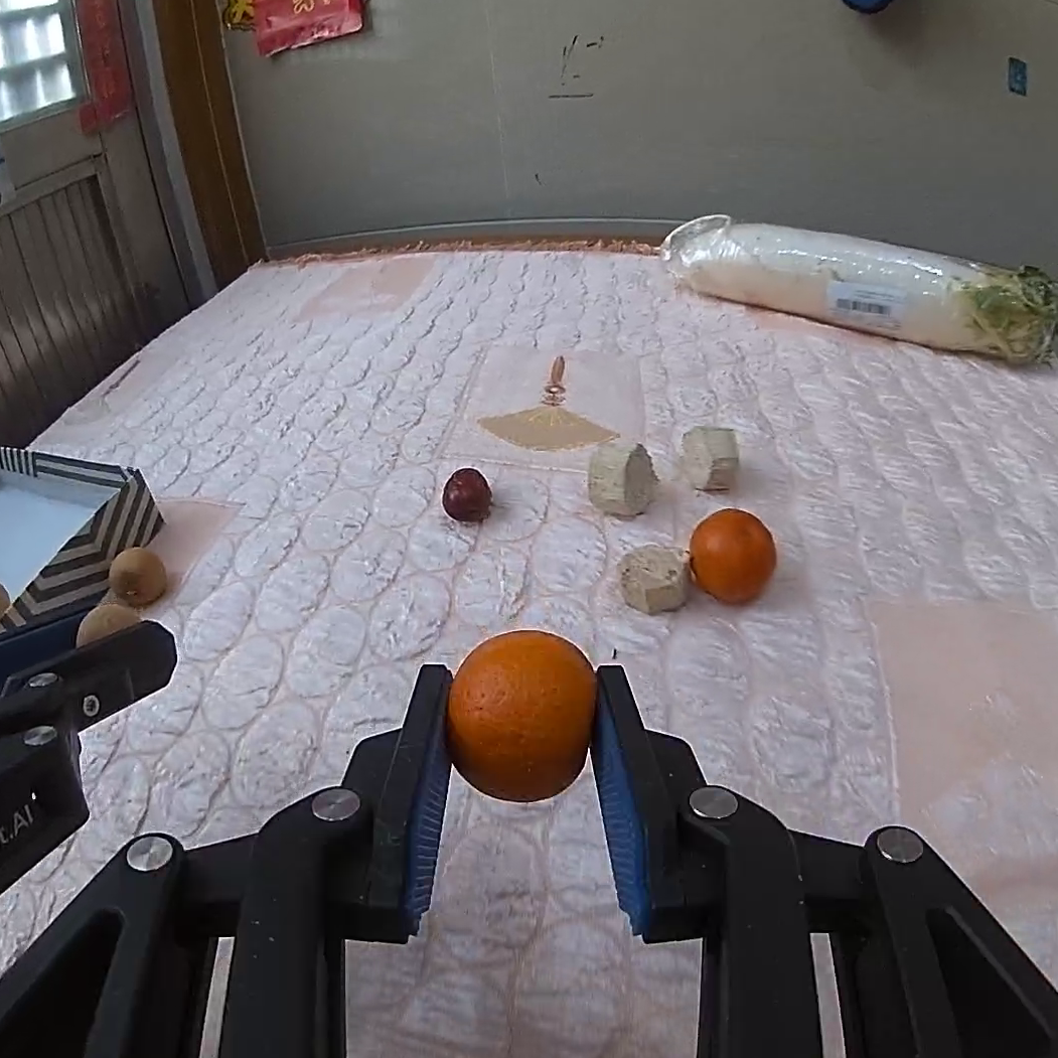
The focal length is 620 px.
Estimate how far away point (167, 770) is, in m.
0.19
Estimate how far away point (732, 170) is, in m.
0.61
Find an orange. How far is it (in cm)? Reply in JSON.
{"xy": [523, 693], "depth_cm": 10.3}
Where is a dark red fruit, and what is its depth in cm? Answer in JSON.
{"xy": [467, 497], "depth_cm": 26.9}
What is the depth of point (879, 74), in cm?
46.8
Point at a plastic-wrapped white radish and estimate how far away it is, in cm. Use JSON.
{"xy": [943, 302], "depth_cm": 33.5}
